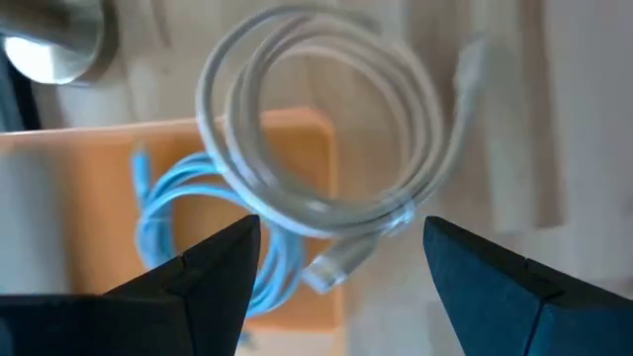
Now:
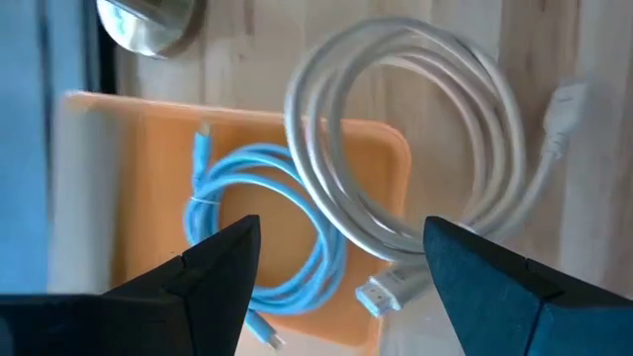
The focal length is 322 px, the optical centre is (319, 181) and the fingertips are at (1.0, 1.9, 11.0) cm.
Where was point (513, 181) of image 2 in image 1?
[435, 142]
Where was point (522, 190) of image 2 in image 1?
[445, 147]
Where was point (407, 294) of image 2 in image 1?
[352, 263]
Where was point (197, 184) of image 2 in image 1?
[142, 204]
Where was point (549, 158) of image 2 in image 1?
[463, 114]
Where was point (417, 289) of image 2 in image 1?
[362, 256]
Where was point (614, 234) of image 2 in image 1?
[537, 175]
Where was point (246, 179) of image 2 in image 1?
[192, 190]
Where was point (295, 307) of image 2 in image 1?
[262, 305]
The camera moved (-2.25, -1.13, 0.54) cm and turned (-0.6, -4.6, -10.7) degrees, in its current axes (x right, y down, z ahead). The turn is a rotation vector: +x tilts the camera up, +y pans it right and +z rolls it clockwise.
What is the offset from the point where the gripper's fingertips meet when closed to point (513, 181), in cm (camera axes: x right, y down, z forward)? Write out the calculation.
In image 1: (435, 142)
Lens distortion: small
With the camera's turn undone = (435, 142) rotated by (0.6, 4.6, 10.7) degrees = (471, 163)
Disparity in x = 471 - 513 = -42 px
Pixels from centre = 471 - 319 = 152 px
Depth = (focal length · move right - pixels from centre · move ahead) / disparity = (322 · (-2.25) - 152 · 0.54) / (-42) = (-724.5 - 82.08) / (-42) = -806.58 / (-42) = 19.2 cm
Right of the camera = (x - centre x) · depth / focal length = (513 - 319) · 19.2 / 322 = 11.6 cm
Down from the camera = (y - centre y) · depth / focal length = (181 - 181) · 19.2 / 322 = 0.0 cm
From the fingertips = (right, down, depth) - fingertips = (11.6, 0.0, 19.2) - (1.0, 1.9, 11.0) = (10.6, -1.9, 8.2) cm
Would closing now pinch that exact spot? no
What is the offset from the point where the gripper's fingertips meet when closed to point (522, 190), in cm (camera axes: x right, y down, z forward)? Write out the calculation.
In image 1: (445, 147)
Lens distortion: small
With the camera's turn undone = (445, 147) rotated by (0.6, 4.6, 10.7) degrees = (480, 170)
Disparity in x = 480 - 522 = -42 px
Pixels from centre = 480 - 319 = 161 px
Depth = (focal length · move right - pixels from centre · move ahead) / disparity = (322 · (-2.25) - 161 · 0.54) / (-42) = (-724.5 - 86.94) / (-42) = -811.44 / (-42) = 19.3 cm
Right of the camera ≈ 12.4 cm
Down from the camera ≈ 0.5 cm
From the fingertips = (right, down, depth) - fingertips = (12.4, 0.5, 19.3) - (1.0, 1.9, 11.0) = (11.4, -1.4, 8.3) cm
Would closing now pinch that exact spot? no
